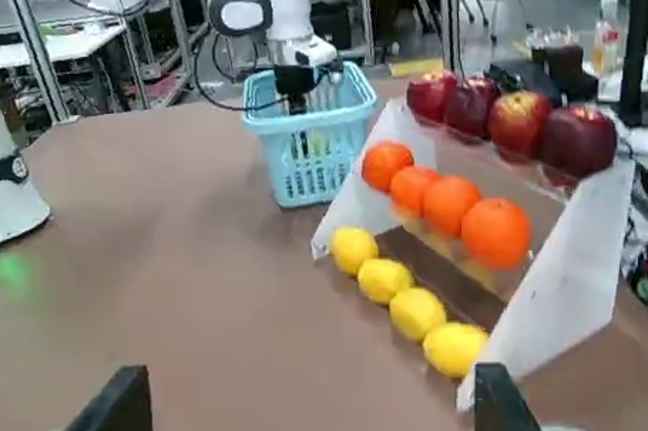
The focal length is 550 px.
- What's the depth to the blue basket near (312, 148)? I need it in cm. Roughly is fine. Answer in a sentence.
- The z-distance from the camera to the blue basket near (312, 148) is 93 cm.
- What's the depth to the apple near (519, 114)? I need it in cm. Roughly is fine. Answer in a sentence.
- The z-distance from the camera to the apple near (519, 114) is 61 cm.
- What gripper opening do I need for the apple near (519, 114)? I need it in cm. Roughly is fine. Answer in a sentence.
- The apple near (519, 114) is roughly 6 cm across.
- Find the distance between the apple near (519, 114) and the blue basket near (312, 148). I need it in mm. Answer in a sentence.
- The distance from the apple near (519, 114) to the blue basket near (312, 148) is 407 mm.
